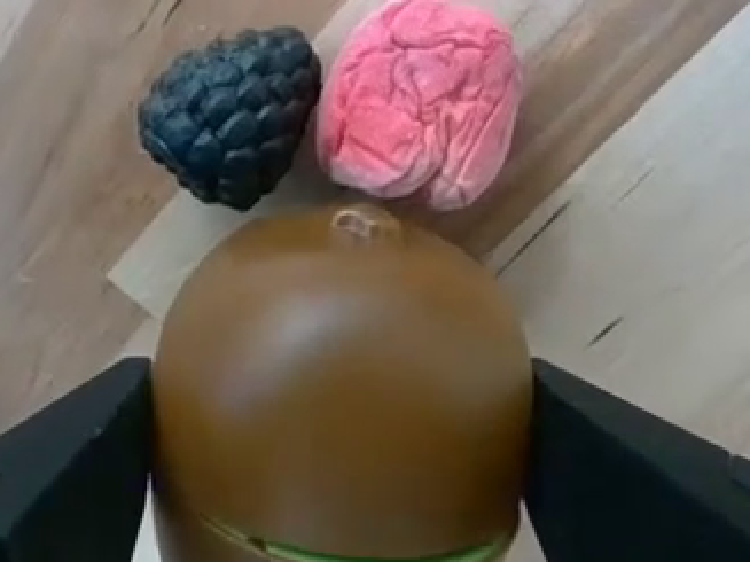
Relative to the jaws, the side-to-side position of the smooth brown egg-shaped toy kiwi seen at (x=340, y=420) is 0.003 metres to the left.
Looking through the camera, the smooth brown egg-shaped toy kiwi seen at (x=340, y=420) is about 0.089 metres away.
